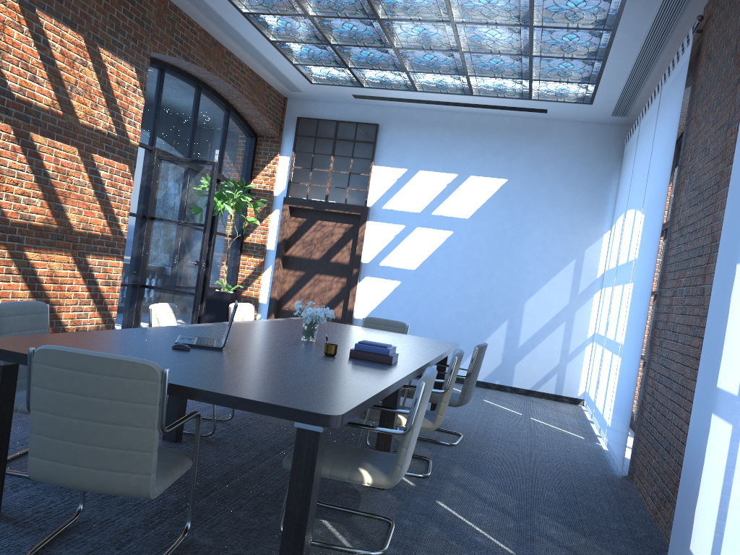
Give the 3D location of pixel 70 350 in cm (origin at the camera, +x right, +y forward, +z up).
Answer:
(-114, 243, -18)

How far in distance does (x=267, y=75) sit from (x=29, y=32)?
4323 mm

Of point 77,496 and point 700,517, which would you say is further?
point 77,496

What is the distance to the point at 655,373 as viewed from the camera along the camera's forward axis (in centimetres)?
502

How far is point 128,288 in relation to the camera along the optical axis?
7.70m

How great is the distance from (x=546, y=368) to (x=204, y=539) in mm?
7017

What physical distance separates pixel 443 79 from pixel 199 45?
3.04 m

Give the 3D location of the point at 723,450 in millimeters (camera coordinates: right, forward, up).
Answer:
(1633, 2962, -682)

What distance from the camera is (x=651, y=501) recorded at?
4.51 meters

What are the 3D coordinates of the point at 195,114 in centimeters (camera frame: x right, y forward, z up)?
(-232, 851, 250)

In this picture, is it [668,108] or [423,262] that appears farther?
[423,262]

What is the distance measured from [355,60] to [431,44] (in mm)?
1243

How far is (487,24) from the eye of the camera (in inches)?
250

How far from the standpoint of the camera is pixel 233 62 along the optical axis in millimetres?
8413

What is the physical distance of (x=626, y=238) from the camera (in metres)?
7.34

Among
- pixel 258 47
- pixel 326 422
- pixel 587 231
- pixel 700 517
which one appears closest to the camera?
pixel 326 422

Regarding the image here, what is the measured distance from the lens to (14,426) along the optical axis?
173 inches

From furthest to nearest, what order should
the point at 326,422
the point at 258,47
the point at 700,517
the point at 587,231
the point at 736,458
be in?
the point at 587,231 > the point at 258,47 > the point at 700,517 > the point at 736,458 > the point at 326,422

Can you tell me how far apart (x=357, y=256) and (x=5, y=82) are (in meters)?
5.61

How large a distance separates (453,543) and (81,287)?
446cm

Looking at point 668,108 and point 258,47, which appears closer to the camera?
point 668,108

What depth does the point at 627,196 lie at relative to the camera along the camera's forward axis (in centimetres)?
779

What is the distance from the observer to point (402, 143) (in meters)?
9.74
